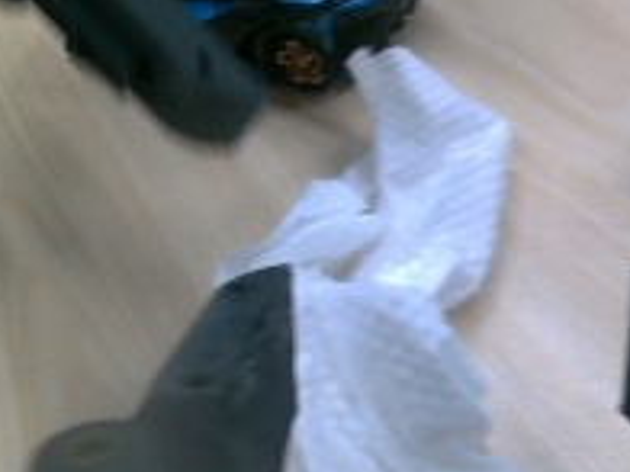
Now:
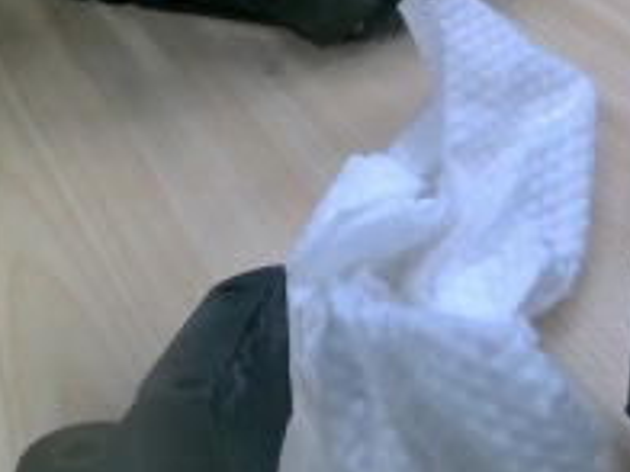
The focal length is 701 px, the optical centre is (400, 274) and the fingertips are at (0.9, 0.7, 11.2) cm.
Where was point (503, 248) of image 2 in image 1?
[423, 253]
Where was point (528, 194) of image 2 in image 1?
[446, 211]
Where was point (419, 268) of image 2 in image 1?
[358, 269]
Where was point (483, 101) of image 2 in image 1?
[416, 138]
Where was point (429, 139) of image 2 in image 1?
[371, 169]
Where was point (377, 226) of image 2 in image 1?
[326, 232]
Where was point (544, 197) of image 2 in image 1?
[460, 213]
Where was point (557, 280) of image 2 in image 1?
[467, 279]
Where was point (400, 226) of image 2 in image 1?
[344, 234]
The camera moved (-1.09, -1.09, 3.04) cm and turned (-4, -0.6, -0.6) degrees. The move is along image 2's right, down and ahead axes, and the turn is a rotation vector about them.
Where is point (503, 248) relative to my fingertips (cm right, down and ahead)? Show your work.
In image 1: (423, 253)
Lens distortion: small
With the camera's turn undone = (423, 253) rotated by (4, 0.6, 0.6) degrees = (431, 204)
Parallax in x = 431 - 503 = -72 px
Pixels from centre = 431 - 400 = 31 px
Depth = (focal length · move right - pixels from centre · move ahead) / parallax = (701 · (-1.09) - 31 · 3.04) / (-72) = (-764.09 - 94.24) / (-72) = -858.33 / (-72) = 11.9 cm
Right of the camera = (x - centre x) · depth / focal length = (503 - 400) · 11.9 / 701 = 1.7 cm
Down from the camera = (y - centre y) · depth / focal length = (248 - 274) · 11.9 / 701 = -0.4 cm
From the fingertips = (right, down, depth) - fingertips = (1.7, -0.4, 11.9) - (0.9, 0.7, 11.2) = (0.8, -1.1, 0.7) cm
Between the fingers? maybe
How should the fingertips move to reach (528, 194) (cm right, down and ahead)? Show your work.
In image 1: (446, 211)
Lens distortion: small
With the camera's turn undone = (446, 211) rotated by (4, 0.6, 0.6) degrees = (455, 162)
Parallax in x = 455 - 528 = -73 px
Pixels from centre = 455 - 400 = 55 px
Depth = (focal length · move right - pixels from centre · move ahead) / parallax = (701 · (-1.09) - 55 · 3.04) / (-73) = (-764.09 - 167.2) / (-73) = -931.29 / (-73) = 12.8 cm
Right of the camera = (x - centre x) · depth / focal length = (528 - 400) · 12.8 / 701 = 2.3 cm
Down from the camera = (y - centre y) · depth / focal length = (194 - 274) · 12.8 / 701 = -1.5 cm
From the fingertips = (right, down, depth) - fingertips = (2.3, -1.5, 12.8) - (0.9, 0.7, 11.2) = (1.4, -2.2, 1.6) cm
Between the fingers? no
